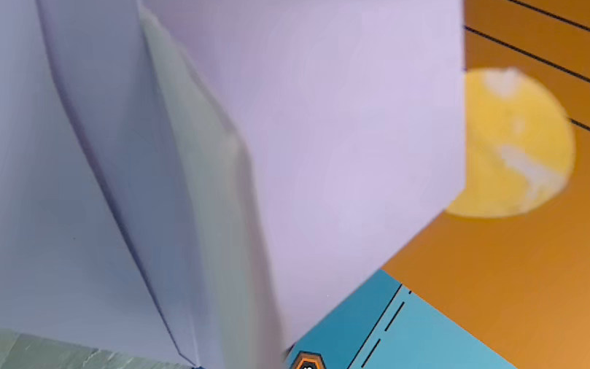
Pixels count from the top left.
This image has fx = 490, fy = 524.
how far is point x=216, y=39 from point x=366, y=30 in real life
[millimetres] 24 millimetres
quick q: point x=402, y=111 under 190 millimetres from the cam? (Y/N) Y
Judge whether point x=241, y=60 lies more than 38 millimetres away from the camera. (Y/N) Y
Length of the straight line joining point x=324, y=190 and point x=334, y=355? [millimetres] 457 millimetres
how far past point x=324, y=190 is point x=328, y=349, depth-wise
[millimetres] 426 millimetres
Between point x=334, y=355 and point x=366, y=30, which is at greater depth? point x=334, y=355
